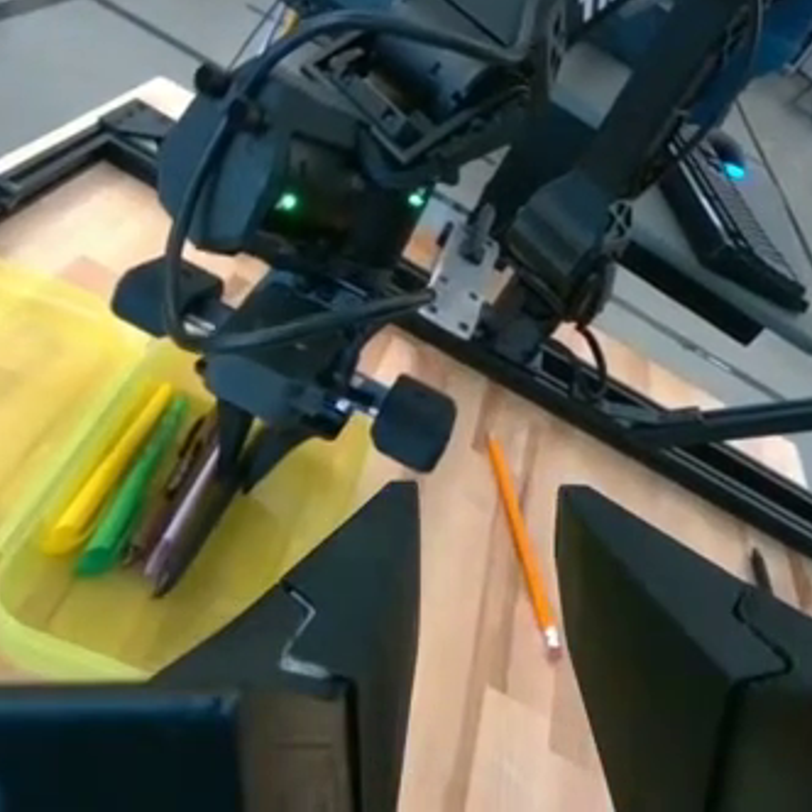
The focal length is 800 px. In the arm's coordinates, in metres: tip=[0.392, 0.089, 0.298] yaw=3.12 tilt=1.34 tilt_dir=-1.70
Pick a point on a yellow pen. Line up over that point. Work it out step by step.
Yellow pen: pixel (64, 534)
Spot straight below the gripper: below the picture
Error right in the picture ≈ -0.078 m
Error up in the picture ≈ 0.192 m
Picture right, in the arm's axes = (cos(yaw), sin(yaw)) = (cos(3.12), sin(3.12)) = (-1.000, 0.022)
Picture up, in the arm's axes = (-sin(yaw), cos(yaw)) = (-0.022, -1.000)
Move = error right × picture right + error up × picture up = -0.078 × (-1.000, 0.022) + 0.192 × (-0.022, -1.000) = (0.074, -0.194) m
Goal = tip + move = (0.392, 0.089) + (0.074, -0.194) = (0.466, -0.105) m
Length of the move = √(0.074² + (-0.194)²) = 0.208 m
Lined up to begin with (within 0.02 m)? 0.208 ≥ 0.02, so no
